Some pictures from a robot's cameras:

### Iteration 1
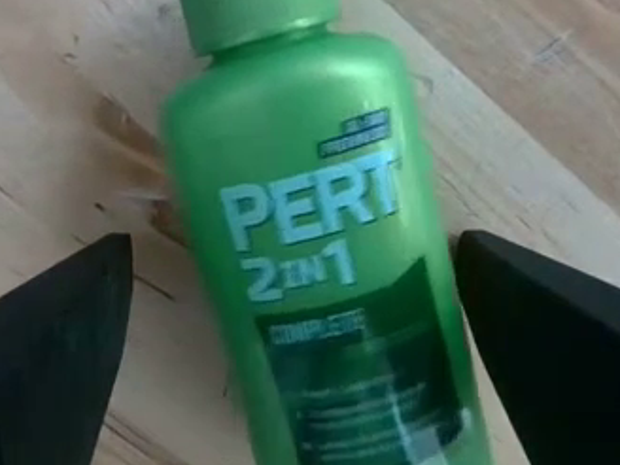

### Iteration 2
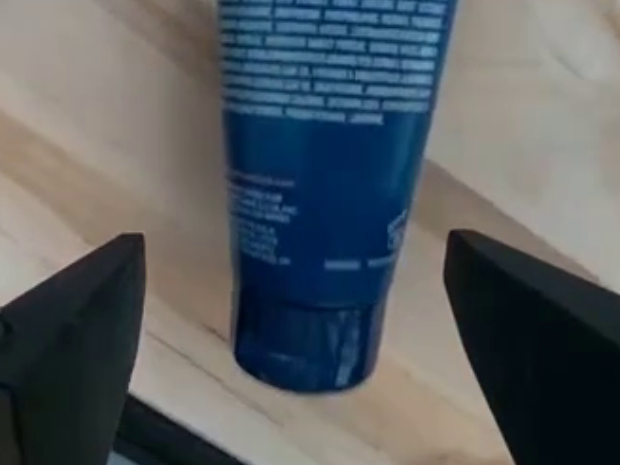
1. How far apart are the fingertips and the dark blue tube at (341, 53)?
Around 1.4 in, I'd say.
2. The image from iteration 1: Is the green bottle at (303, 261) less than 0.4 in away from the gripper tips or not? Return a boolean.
False
